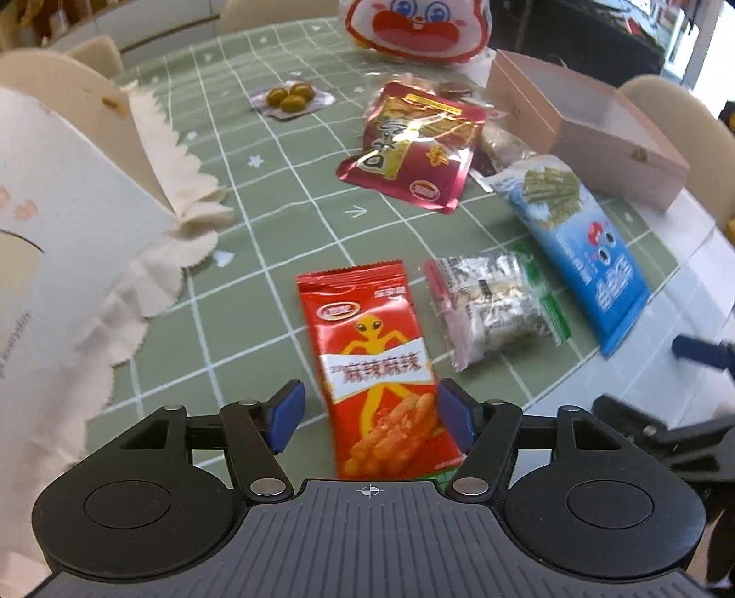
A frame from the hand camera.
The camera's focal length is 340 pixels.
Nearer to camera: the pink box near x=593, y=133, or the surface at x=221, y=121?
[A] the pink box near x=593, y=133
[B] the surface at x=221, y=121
A
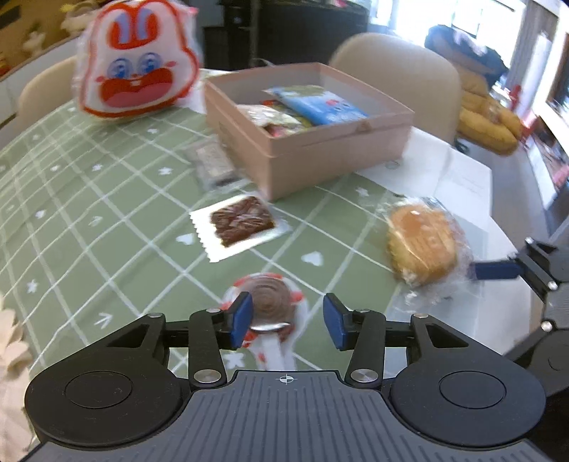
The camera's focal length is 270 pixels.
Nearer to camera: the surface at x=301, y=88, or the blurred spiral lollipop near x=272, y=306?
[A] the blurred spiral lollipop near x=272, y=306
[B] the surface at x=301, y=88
A
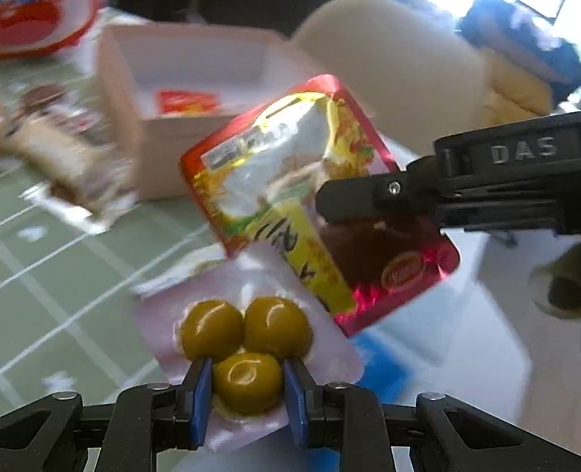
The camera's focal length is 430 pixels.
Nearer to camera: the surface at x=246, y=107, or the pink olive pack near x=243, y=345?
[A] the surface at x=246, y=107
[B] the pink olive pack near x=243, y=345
B
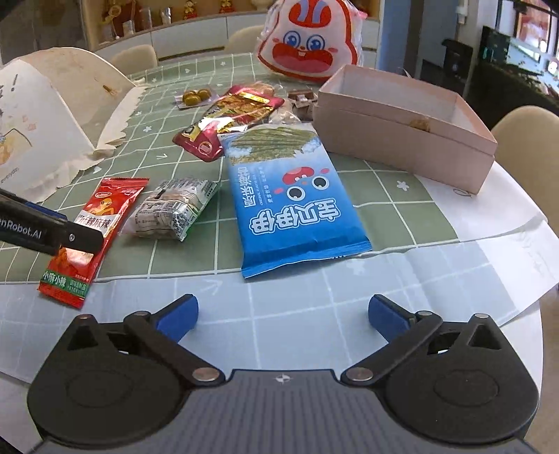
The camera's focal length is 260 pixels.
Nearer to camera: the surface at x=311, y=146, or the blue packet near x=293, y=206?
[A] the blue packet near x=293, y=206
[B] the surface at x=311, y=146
A
